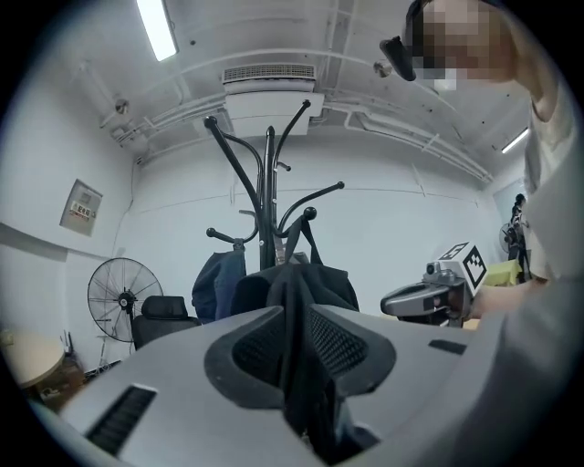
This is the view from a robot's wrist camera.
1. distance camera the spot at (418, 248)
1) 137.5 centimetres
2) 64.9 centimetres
1
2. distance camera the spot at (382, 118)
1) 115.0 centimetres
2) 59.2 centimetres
1
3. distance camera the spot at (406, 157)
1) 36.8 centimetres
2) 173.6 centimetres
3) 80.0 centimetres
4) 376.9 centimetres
2
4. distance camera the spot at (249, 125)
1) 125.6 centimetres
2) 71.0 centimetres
1
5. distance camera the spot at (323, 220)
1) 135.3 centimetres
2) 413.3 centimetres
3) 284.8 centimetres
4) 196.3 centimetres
1
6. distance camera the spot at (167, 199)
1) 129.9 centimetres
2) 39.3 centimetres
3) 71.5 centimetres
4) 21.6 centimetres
1
